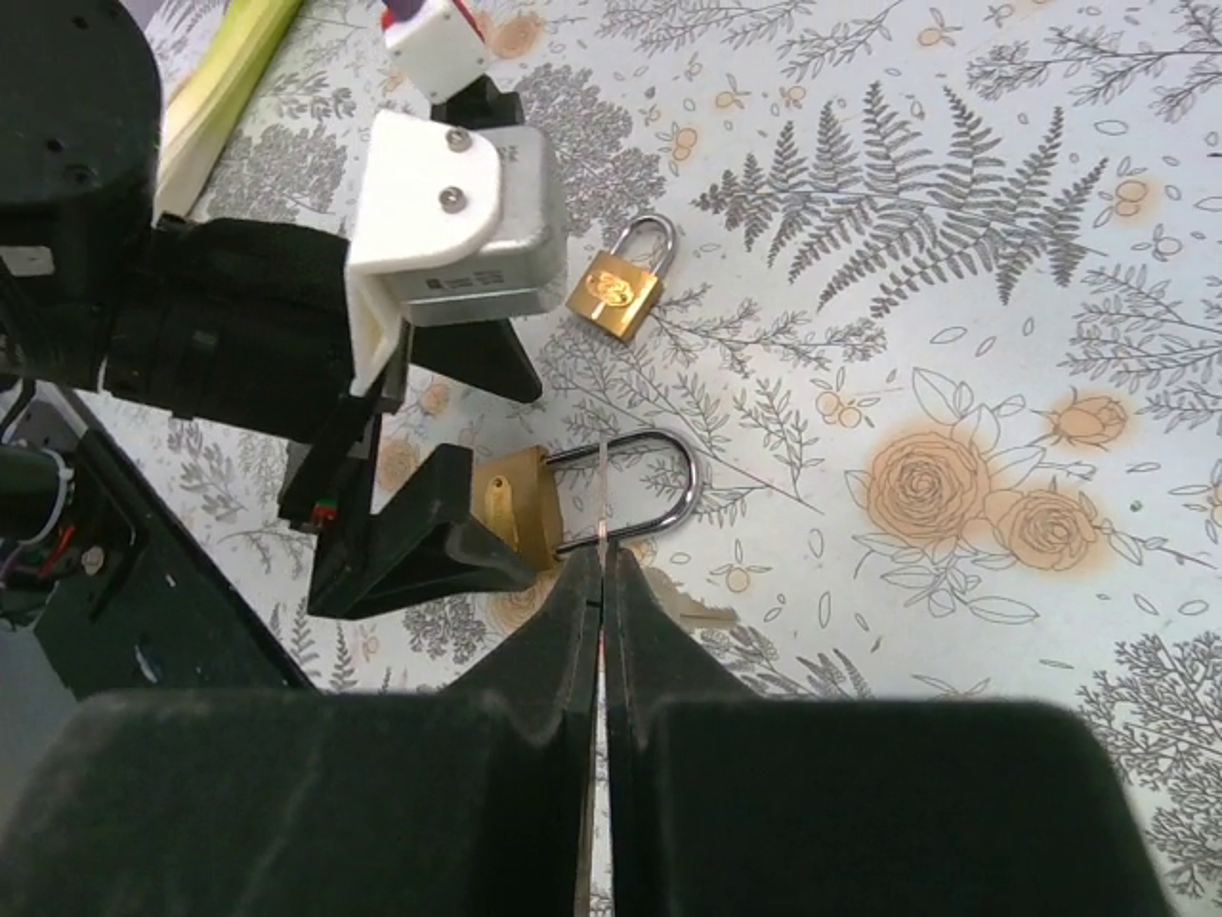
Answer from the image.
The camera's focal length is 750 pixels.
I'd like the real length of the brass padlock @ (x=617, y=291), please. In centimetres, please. 6.0 centimetres
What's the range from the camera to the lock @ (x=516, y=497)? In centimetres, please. 32.8 centimetres
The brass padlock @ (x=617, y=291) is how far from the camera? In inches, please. 13.1 inches
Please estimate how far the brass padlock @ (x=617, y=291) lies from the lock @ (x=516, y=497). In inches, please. 4.0 inches
